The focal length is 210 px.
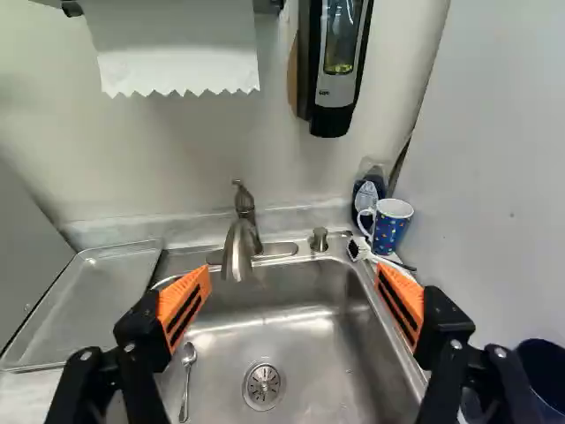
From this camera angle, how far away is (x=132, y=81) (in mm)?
265

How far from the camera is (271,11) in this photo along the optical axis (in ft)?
1.187

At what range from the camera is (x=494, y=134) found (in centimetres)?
32.7

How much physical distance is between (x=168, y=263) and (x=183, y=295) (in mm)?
532

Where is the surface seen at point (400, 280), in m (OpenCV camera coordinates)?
(0.077, 0.042, 0.148)

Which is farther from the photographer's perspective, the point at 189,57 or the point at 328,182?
the point at 328,182

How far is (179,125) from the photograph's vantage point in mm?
485

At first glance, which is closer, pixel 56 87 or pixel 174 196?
pixel 56 87

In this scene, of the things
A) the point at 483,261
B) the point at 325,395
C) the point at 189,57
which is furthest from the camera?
the point at 325,395

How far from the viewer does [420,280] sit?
526mm

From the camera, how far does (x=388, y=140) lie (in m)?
0.571

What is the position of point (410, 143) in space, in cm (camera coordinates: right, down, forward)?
(30.1, -19.2, 52.6)

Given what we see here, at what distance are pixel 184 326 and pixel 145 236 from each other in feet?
1.942

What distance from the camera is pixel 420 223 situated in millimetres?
514

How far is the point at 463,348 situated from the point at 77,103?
0.692 m

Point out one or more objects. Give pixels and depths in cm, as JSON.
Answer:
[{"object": "wall dispenser", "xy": [335, 71], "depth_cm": 38.6}, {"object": "spoon", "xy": [187, 381], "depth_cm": 54.4}, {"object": "sink", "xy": [305, 322], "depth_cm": 65.4}, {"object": "upright white-and-blue dotted mug", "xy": [390, 225], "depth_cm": 52.7}, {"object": "shallow tray", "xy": [98, 296], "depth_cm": 50.1}, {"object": "faucet", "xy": [243, 243], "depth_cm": 36.4}]

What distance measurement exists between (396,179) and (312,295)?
0.424m

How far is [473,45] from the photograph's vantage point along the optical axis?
0.344 m
